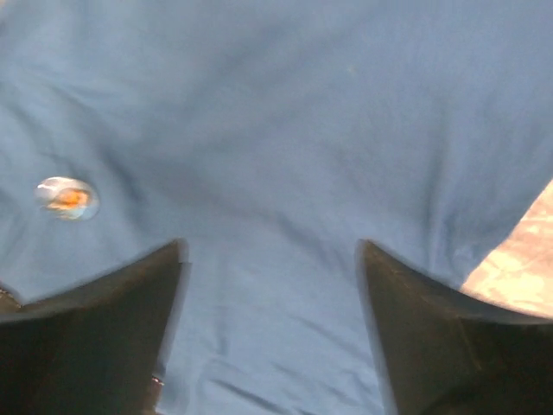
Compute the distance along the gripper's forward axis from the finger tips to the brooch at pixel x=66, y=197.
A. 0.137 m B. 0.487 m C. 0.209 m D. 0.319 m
A. 0.137 m
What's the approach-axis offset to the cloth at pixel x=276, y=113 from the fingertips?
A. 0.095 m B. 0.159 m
B. 0.159 m
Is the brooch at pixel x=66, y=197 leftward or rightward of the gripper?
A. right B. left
B. left
